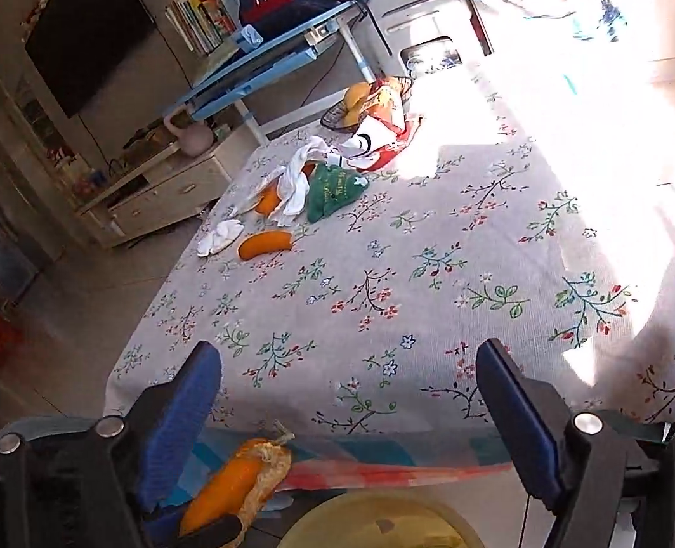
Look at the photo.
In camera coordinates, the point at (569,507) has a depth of 0.050 m.
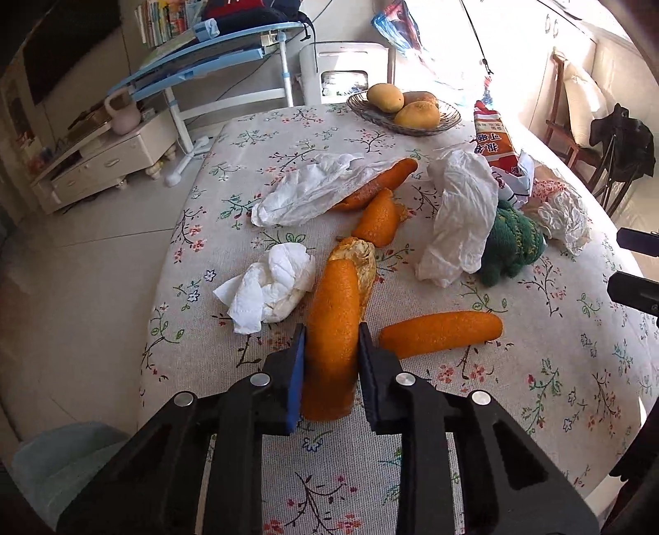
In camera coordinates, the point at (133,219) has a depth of 0.882 m.
